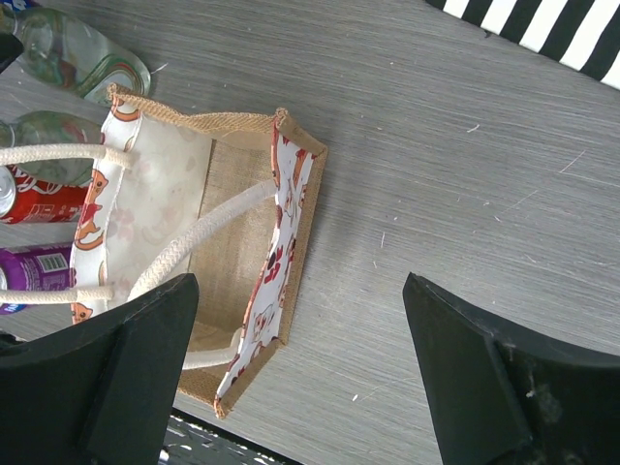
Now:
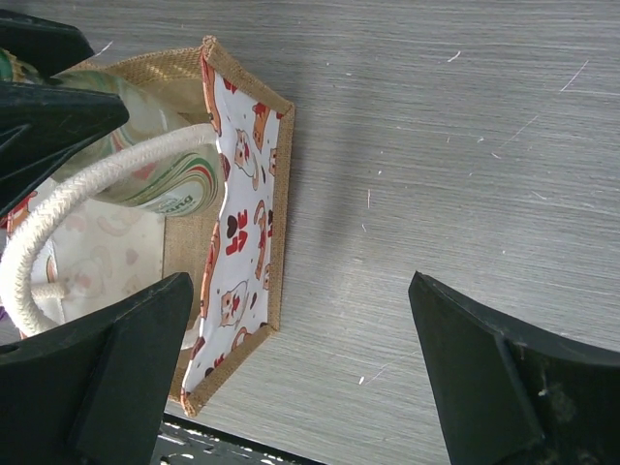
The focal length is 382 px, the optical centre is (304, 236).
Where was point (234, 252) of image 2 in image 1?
[270, 281]
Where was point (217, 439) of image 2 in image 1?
[216, 435]
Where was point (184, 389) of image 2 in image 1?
[218, 395]
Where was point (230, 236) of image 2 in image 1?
[269, 268]
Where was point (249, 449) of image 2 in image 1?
[244, 448]
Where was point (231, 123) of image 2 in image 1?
[285, 176]
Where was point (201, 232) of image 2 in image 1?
[227, 248]
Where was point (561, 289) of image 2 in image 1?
hidden
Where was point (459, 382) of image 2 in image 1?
on the gripper
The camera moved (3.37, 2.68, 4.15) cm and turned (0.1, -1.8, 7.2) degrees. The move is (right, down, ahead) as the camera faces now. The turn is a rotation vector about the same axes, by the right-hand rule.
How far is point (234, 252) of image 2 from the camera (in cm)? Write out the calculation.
Match in image 1: (270, 281)
Lens distortion: small
Without the rotation = (270, 281) rotated by (-0.1, 1.8, -7.2) degrees = (288, 285)
Parallax in x = 288 − 234 = 54 px
Pixels from centre = 288 − 304 = -16 px
Depth = (focal length × move right − pixels from centre × move ahead) ÷ parallax = (382 × 3.37 − (-16) × 4.15) ÷ 54 = (1287.34 − (-66.4)) ÷ 54 = 1353.74 ÷ 54 = 25.1 cm
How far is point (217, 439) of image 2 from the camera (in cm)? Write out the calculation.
Match in image 1: (216, 435)
Lens distortion: small
Without the rotation = (216, 435) rotated by (-0.1, 1.8, -7.2) degrees = (254, 443)
Parallax in x = 254 − 217 = 37 px
Pixels from centre = 254 − 304 = -50 px
Depth = (focal length × move right − pixels from centre × move ahead) ÷ parallax = (382 × 3.37 − (-50) × 4.15) ÷ 37 = (1287.34 − (-207.5)) ÷ 37 = 1494.84 ÷ 37 = 40.4 cm
